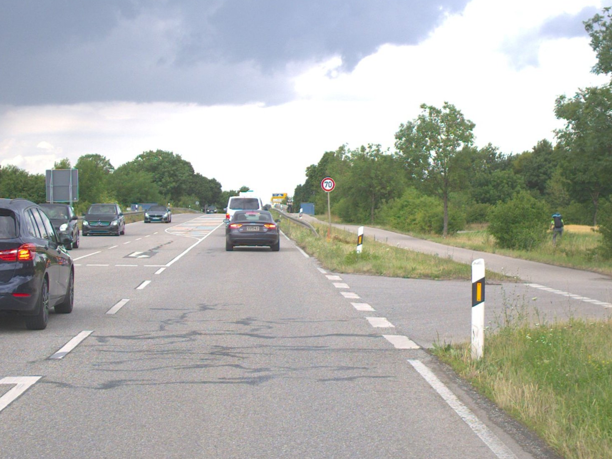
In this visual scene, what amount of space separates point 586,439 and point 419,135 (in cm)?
6038

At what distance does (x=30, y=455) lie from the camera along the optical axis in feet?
28.8

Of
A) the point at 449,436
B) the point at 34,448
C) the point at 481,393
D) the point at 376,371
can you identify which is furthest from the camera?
the point at 376,371

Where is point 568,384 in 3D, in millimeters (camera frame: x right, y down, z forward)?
(2044, 1200, 11145)

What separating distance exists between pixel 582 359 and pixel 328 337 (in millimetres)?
5193

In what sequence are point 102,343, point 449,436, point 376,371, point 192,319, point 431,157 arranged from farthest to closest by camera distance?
1. point 431,157
2. point 192,319
3. point 102,343
4. point 376,371
5. point 449,436

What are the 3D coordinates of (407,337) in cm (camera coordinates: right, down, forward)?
(119, 127, 1689)

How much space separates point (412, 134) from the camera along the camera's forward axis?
6881cm

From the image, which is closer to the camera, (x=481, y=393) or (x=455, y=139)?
(x=481, y=393)

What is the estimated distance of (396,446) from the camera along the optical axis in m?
9.29

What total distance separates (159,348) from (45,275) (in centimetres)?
226

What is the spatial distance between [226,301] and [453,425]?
1287 centimetres

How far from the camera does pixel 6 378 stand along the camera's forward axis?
41.7 ft

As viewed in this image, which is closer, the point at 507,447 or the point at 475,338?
the point at 507,447

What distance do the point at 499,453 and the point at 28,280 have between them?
908cm

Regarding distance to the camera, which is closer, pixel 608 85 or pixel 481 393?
pixel 481 393

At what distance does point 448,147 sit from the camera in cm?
6916

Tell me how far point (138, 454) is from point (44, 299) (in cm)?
837

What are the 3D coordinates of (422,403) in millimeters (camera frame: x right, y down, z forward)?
(928, 1369, 11327)

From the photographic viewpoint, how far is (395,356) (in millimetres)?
14847

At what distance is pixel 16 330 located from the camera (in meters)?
17.6

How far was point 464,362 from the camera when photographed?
14009 millimetres

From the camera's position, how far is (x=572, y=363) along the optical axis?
1233 centimetres
